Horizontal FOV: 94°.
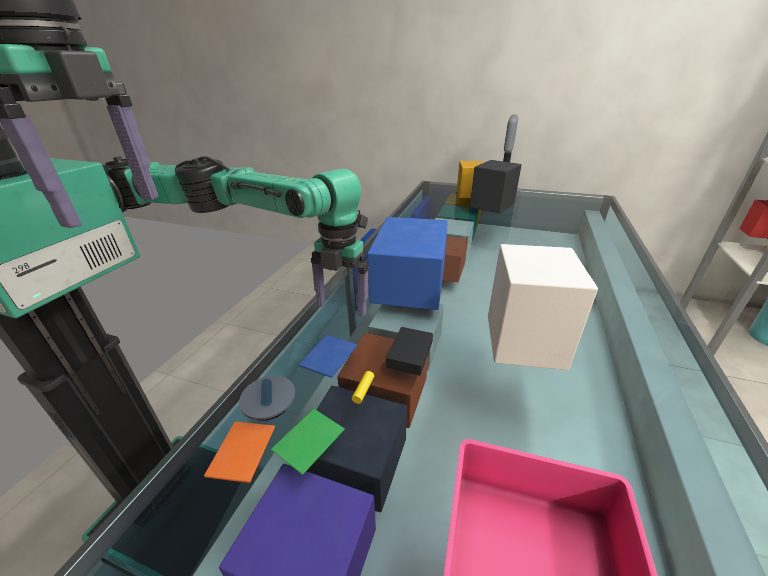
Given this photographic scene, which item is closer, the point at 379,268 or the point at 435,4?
the point at 379,268

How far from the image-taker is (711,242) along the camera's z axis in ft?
7.25

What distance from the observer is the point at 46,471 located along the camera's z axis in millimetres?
1575

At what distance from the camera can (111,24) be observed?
10.112 ft

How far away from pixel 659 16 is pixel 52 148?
525.1 cm

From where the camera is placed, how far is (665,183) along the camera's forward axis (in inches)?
92.04

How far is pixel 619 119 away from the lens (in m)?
2.25

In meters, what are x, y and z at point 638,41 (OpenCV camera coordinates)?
(1.461, -1.415, 2.040)

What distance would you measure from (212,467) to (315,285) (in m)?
0.39

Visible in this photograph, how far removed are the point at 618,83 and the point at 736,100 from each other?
625 millimetres

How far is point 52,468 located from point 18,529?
255 mm

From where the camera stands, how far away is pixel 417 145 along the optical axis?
8.993 ft

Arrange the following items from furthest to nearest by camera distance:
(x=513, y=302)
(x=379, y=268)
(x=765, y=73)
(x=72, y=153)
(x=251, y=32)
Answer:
(x=72, y=153) → (x=251, y=32) → (x=765, y=73) → (x=379, y=268) → (x=513, y=302)

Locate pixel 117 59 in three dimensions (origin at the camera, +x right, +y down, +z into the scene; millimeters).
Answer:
(-2428, -2082, 3238)

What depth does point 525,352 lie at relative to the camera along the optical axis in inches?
33.97

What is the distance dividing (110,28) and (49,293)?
12.427 feet

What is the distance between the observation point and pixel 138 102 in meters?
3.40

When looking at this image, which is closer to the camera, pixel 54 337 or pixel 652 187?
pixel 54 337

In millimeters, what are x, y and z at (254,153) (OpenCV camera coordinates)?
(-1187, -1233, 3258)

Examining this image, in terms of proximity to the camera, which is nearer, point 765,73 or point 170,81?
point 765,73

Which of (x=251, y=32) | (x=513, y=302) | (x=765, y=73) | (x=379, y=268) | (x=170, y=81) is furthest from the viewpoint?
(x=170, y=81)

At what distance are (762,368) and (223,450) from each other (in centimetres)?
282.2

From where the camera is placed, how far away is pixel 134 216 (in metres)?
4.25
